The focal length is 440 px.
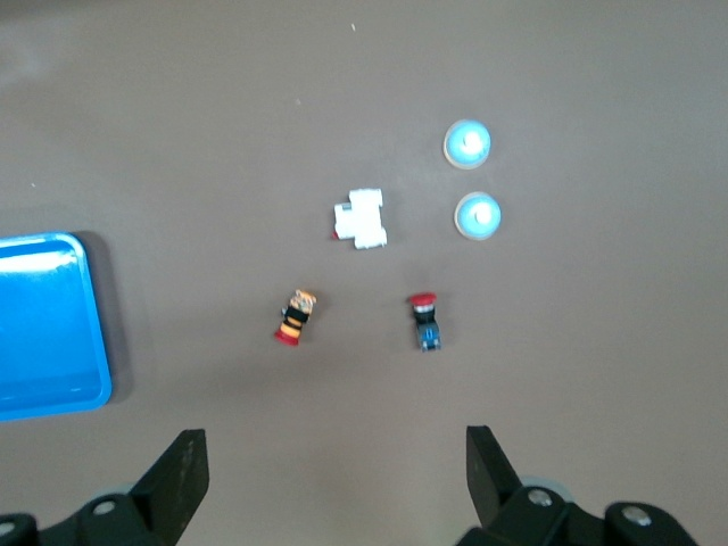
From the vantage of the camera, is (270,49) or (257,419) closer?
(270,49)

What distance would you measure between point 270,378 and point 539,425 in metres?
0.42

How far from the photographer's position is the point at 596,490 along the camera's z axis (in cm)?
68.7

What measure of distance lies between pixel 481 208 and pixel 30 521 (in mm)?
570

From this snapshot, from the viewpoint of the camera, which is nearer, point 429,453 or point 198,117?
point 198,117

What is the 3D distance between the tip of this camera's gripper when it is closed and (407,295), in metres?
0.49

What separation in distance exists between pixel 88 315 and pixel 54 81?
0.34 m

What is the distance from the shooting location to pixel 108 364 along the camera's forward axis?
0.67 metres

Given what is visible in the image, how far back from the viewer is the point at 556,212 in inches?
25.02

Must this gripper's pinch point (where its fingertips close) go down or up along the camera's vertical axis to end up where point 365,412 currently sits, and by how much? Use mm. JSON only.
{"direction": "down", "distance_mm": 151}

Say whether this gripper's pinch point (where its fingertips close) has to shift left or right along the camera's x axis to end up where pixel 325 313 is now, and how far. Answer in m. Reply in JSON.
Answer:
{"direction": "left", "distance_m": 0.050}

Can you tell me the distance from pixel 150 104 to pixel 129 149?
0.237 feet

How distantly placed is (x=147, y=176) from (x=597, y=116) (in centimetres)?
65.1

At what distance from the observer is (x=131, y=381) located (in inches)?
26.38

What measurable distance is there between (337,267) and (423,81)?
29.1cm

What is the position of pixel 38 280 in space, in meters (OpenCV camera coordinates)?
(-0.488, 0.008, 0.647)

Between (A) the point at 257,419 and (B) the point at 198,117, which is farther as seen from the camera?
(A) the point at 257,419

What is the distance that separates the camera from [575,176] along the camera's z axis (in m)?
0.63

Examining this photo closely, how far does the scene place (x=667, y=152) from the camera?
2.047 feet

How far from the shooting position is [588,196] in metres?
0.63

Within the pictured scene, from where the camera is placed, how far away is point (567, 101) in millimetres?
618

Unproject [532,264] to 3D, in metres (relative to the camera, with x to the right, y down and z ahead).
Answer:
(0.244, -0.015, 0.645)

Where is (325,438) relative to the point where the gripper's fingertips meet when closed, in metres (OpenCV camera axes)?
(-0.052, 0.193, 0.515)

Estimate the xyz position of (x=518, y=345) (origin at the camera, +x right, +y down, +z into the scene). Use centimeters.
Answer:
(22.7, 10.6, 65.9)

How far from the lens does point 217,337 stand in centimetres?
66.0
